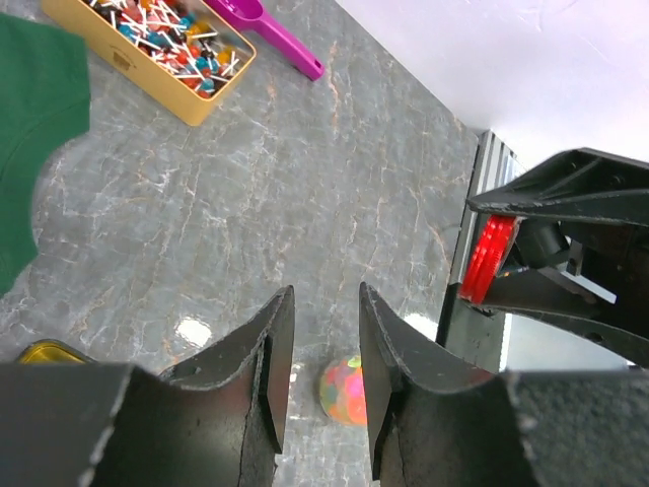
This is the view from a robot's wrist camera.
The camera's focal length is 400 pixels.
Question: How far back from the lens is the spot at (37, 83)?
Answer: ~35.1 centimeters.

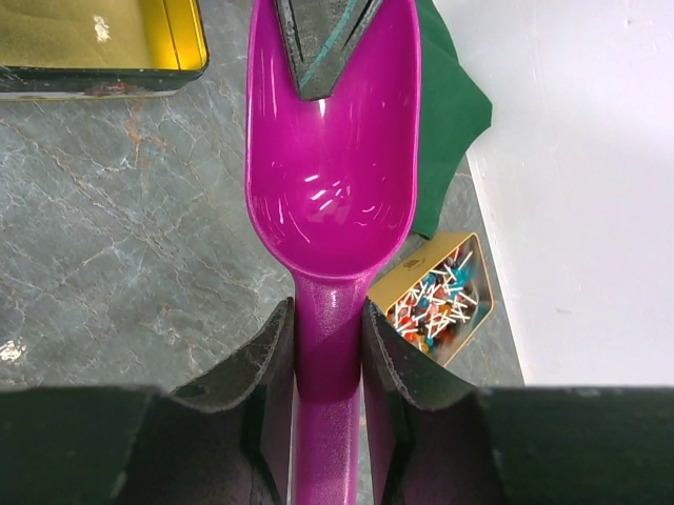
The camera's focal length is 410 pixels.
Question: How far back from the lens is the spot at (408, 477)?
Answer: ~6.4 centimeters.

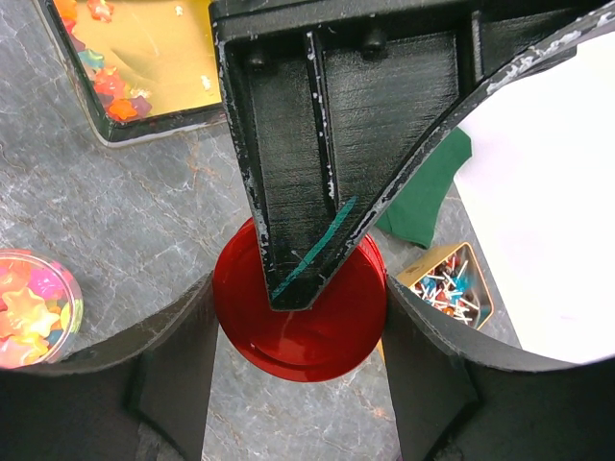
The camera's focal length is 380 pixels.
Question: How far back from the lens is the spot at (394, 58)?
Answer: ~9.3 centimeters.

